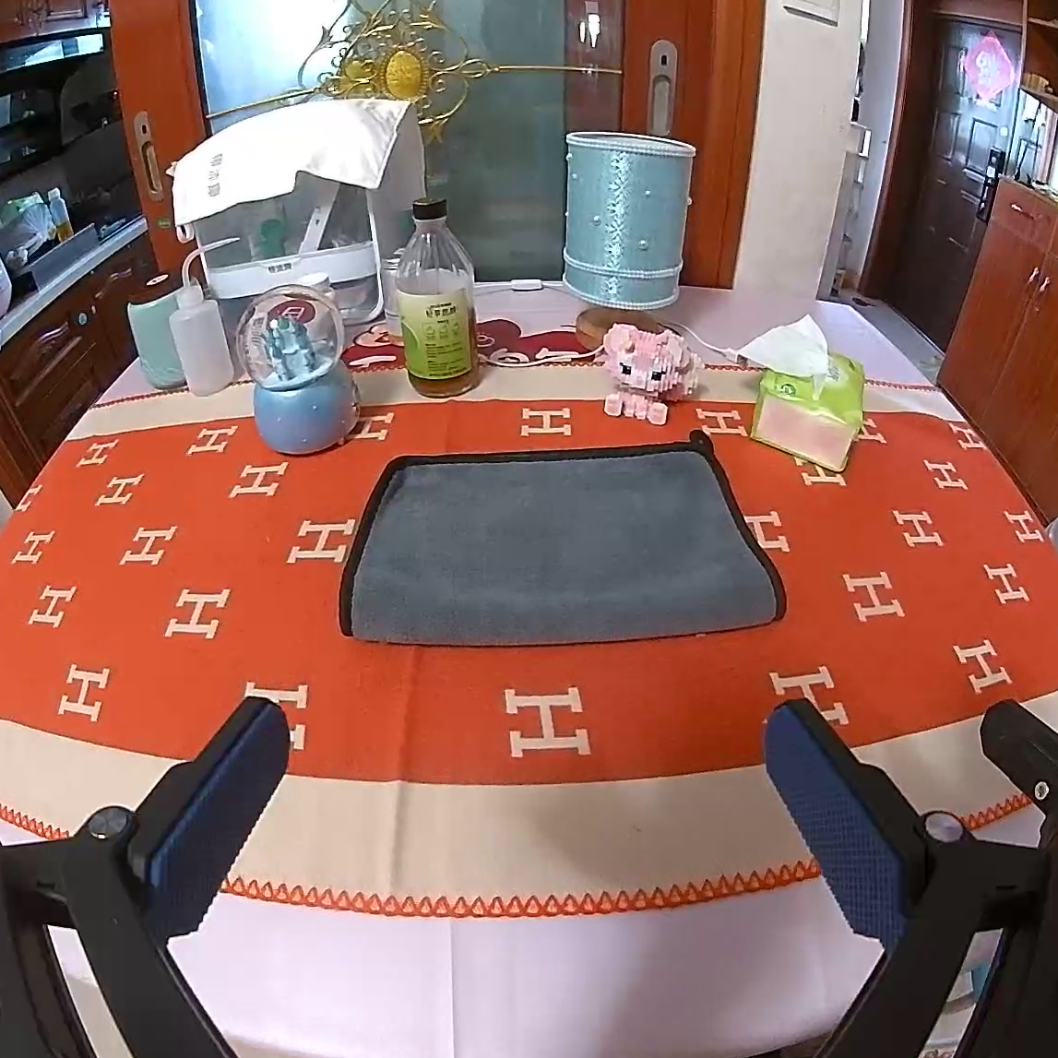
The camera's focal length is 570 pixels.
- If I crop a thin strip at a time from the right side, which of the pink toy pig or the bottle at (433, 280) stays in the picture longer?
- the bottle
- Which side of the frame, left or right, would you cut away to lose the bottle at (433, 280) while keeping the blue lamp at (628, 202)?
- left
